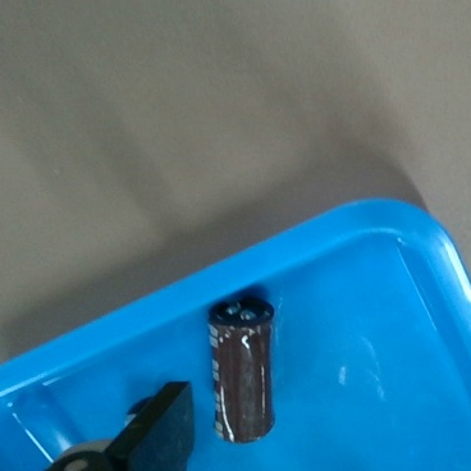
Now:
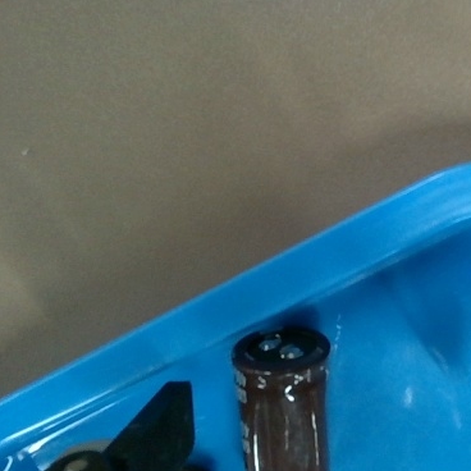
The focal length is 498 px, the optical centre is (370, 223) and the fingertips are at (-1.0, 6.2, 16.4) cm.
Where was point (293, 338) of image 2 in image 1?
[249, 305]
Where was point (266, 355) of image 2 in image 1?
[231, 316]
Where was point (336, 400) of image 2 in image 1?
[277, 348]
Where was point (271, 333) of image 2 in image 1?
[234, 302]
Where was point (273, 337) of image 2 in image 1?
[235, 305]
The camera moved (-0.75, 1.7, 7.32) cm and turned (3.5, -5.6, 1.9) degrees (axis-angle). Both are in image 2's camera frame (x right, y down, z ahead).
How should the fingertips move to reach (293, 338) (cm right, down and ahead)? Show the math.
Same point in image 1: (249, 305)
Lens distortion: small
With the camera's turn undone = (249, 305) rotated by (-3.5, 5.6, -1.9) degrees = (302, 338)
Parallax in x = 302 - 293 = 9 px, too small to triangulate
Estimated depth ≈ 15.4 cm
Right of the camera = (x - centre x) * depth / focal length = (293 - 370) * 15.4 / 498 = -2.4 cm
Down from the camera = (y - centre y) * depth / focal length = (338 - 223) * 15.4 / 498 = 3.6 cm
Offset = (right, down, depth) - fingertips = (-2.4, 3.6, 15.4) - (-1.0, 6.2, 16.4) = (-1.4, -2.6, -1.0) cm
Would closing now pinch that exact spot? no
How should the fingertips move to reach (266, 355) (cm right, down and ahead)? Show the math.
Same point in image 1: (231, 316)
Lens distortion: small
With the camera's turn undone = (231, 316) rotated by (-3.5, 5.6, -1.9) degrees = (284, 349)
Parallax in x = 284 - 266 = 18 px
Pixels from centre = 284 - 370 = -86 px
Depth = (focal length * move right - pixels from centre * move ahead) / parallax = (498 * (-0.75) - (-86) * 7.32) / 18 = (-373.5 - (-629.52)) / 18 = 256.02 / 18 = 14.2 cm
Right of the camera = (x - centre x) * depth / focal length = (266 - 370) * 14.2 / 498 = -3.0 cm
Down from the camera = (y - centre y) * depth / focal length = (355 - 223) * 14.2 / 498 = 3.8 cm
Offset = (right, down, depth) - fingertips = (-3.0, 3.8, 14.2) - (-1.0, 6.2, 16.4) = (-2.0, -2.4, -2.2) cm
Would closing now pinch that exact spot? no
